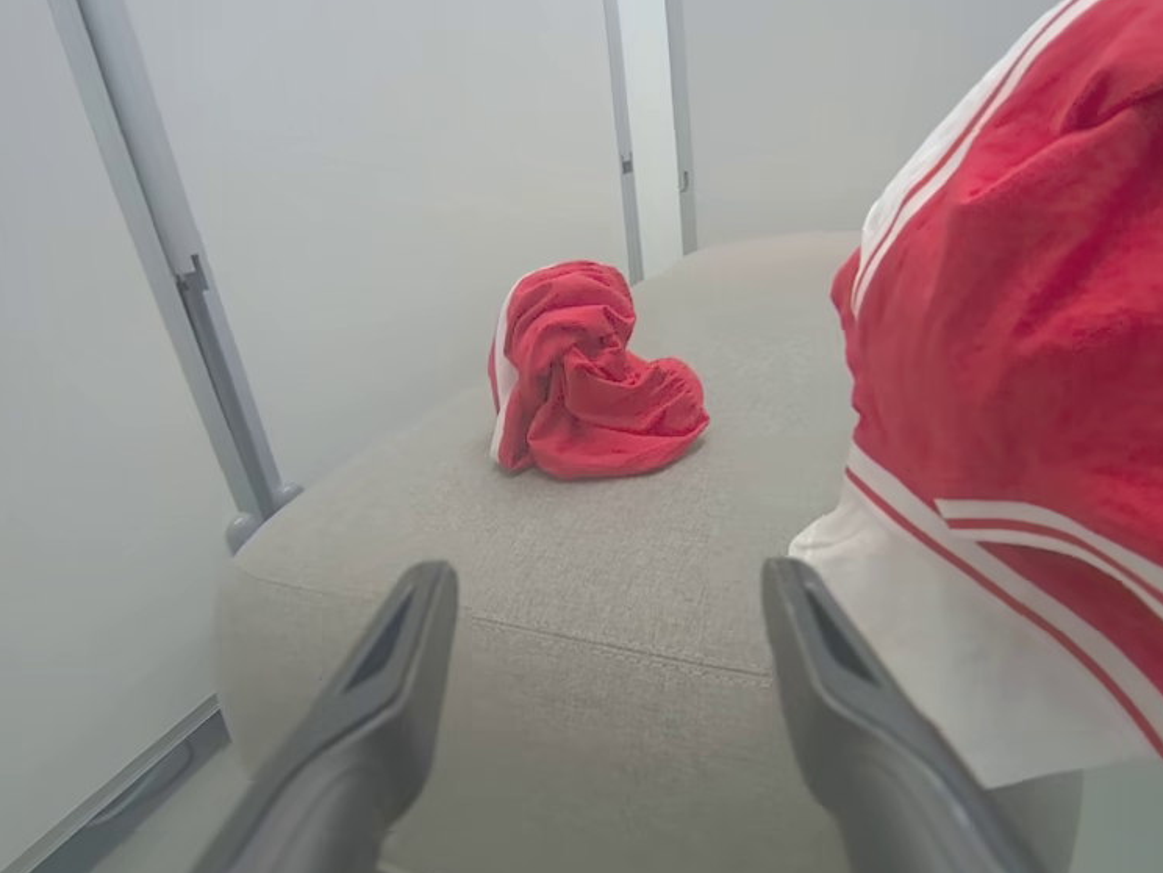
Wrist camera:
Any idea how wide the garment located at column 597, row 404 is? approximately 0.125 meters
